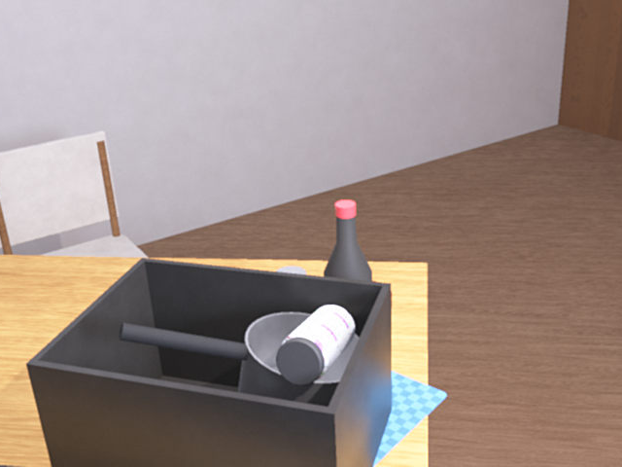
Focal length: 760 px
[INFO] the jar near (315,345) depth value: 92.0 cm
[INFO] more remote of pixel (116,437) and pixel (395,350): pixel (395,350)
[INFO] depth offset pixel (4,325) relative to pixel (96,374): 54.6 cm
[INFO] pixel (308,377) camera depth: 92.3 cm
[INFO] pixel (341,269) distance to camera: 115.6 cm
